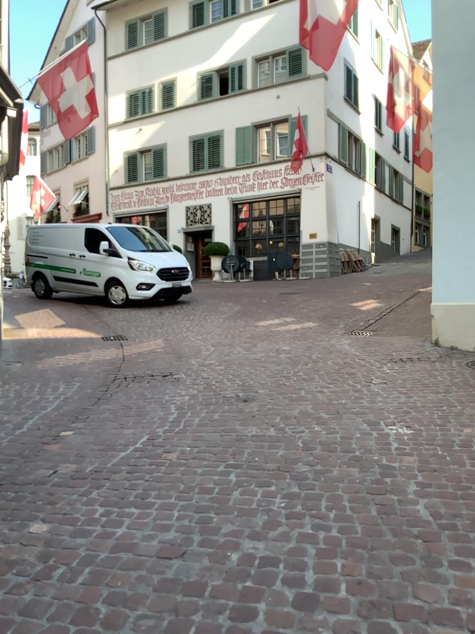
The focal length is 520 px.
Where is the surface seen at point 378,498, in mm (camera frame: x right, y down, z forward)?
(694, 904, 2584)

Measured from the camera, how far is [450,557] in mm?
2084

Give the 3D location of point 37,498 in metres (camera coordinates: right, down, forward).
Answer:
(-1.09, 0.99, 2.83)

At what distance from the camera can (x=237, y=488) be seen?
2.78m

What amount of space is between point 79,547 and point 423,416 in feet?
8.19

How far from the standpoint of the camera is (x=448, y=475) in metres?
2.80

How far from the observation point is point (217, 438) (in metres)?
3.52

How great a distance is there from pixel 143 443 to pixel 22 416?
4.15 feet

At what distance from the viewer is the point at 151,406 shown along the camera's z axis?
4.30 m

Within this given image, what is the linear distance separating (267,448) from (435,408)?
142 cm

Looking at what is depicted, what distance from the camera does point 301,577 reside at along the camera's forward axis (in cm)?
201

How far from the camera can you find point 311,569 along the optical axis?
6.73 feet

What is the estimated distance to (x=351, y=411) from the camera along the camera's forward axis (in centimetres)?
392

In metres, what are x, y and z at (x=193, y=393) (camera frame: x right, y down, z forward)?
(-0.40, 0.69, 4.59)

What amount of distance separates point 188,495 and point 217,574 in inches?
27.8

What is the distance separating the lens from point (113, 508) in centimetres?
265
